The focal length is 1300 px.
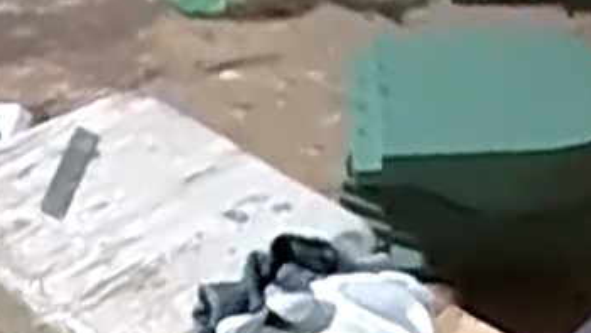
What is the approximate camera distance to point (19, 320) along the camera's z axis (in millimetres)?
783

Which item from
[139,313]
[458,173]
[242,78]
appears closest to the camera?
[139,313]

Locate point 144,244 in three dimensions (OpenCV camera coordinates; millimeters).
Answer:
(-93, 48, 810)

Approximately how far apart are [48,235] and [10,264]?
0.097 feet

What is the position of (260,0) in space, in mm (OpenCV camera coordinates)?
(-34, -163, 1277)

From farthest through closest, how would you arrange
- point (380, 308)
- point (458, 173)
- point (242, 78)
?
point (242, 78) > point (458, 173) > point (380, 308)

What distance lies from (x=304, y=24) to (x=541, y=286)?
40.5 cm

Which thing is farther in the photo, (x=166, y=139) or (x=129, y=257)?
(x=166, y=139)

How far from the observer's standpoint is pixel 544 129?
0.85 m

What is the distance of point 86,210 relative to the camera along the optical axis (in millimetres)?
839

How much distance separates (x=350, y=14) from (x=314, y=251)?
51.2cm

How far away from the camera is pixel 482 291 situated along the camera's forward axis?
89.3 cm

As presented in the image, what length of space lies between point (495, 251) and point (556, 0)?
0.45 metres

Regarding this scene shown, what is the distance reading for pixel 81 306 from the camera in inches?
30.26

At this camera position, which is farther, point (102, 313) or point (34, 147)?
point (34, 147)

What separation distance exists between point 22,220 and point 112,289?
0.09 meters

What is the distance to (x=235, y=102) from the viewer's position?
116.8 cm

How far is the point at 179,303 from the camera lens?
2.458ft

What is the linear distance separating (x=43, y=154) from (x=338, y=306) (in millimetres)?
304

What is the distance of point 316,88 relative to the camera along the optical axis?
46.77 inches

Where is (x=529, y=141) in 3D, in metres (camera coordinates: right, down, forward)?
(0.152, -0.016, 0.844)

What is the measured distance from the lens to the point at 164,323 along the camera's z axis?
2.444 feet

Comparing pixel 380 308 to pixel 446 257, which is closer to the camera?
pixel 380 308
